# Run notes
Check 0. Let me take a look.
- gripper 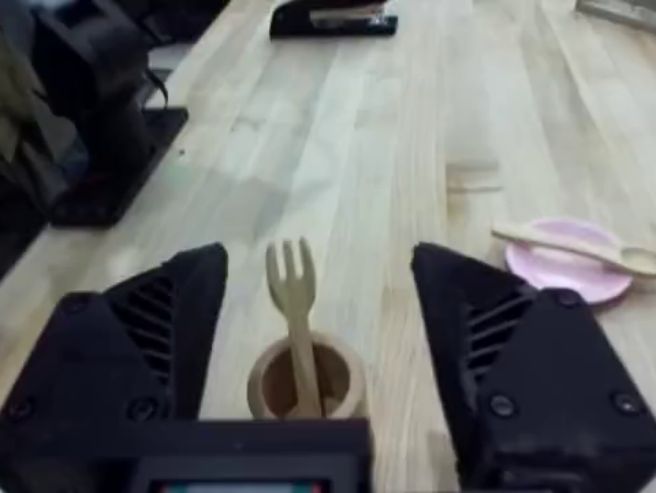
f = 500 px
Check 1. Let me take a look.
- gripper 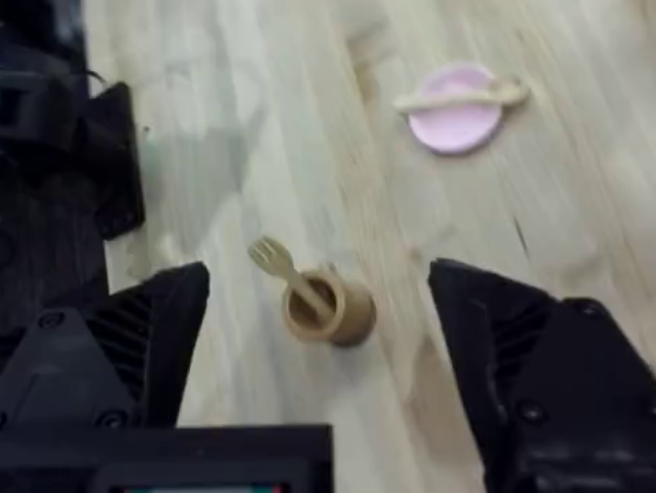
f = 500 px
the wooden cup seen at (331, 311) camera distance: 16.9 inches
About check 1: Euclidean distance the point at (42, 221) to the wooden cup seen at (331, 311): 67.5 inches
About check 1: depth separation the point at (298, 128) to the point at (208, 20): 3.3 inches
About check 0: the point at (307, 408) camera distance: 9.9 inches
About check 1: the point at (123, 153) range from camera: 23.1 inches
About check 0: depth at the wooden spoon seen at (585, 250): 13.3 inches
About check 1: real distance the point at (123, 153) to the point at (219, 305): 9.0 inches
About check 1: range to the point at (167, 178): 22.7 inches
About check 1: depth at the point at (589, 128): 15.3 inches
